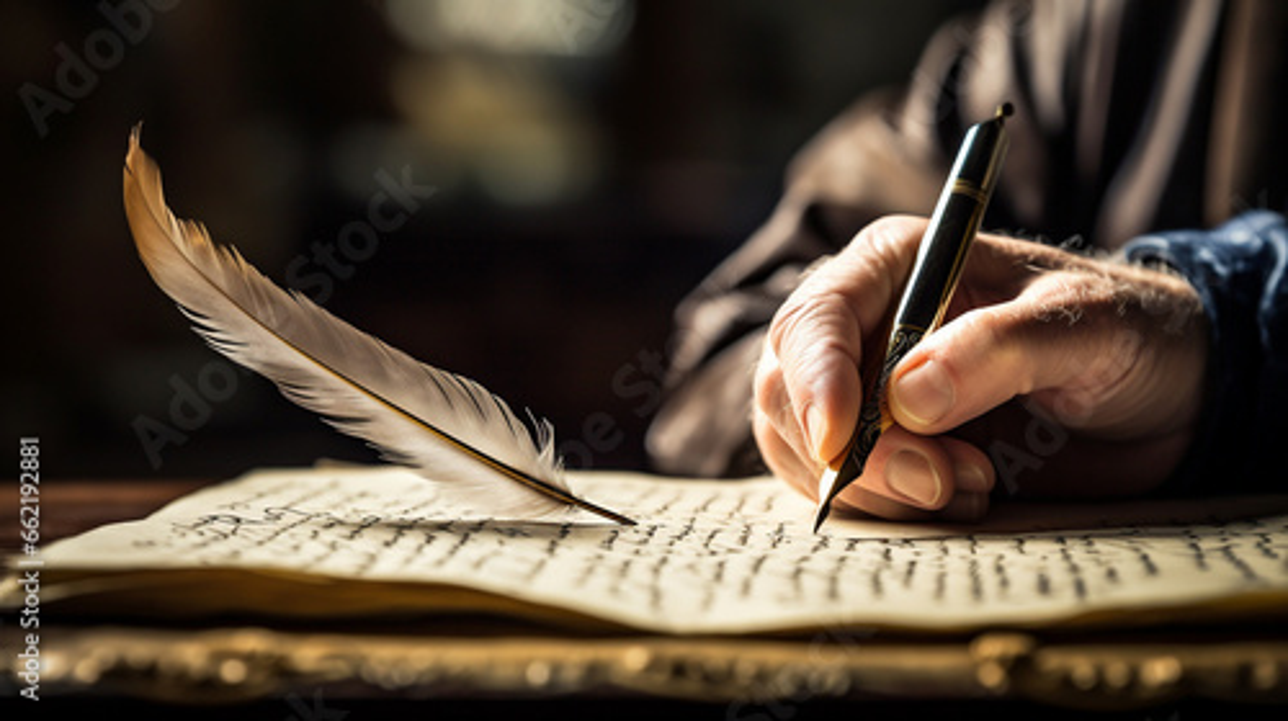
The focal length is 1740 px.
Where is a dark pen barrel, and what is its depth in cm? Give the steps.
Location: (923, 289)
Edge pixels: (815, 526), (1005, 104)
Span in pixels = sqrt((1005 - 815)**2 + (526 - 104)**2) = 463 px
Physical span ~ 13.5 cm
Depth = focal length * physical span / span in pixels = 1740 * 13.5 / 463 = 50.7 cm
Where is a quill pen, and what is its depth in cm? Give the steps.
Location: (351, 366)
Edge pixels: (130, 222), (629, 521)
Span in pixels = sqrt((629 - 130)**2 + (521 - 222)**2) = 582 px
Physical span ~ 17.6 cm
Depth = focal length * physical span / span in pixels = 1740 * 17.6 / 582 = 52.6 cm
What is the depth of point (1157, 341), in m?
0.54
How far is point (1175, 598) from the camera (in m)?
0.41
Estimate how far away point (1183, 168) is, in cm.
79.3
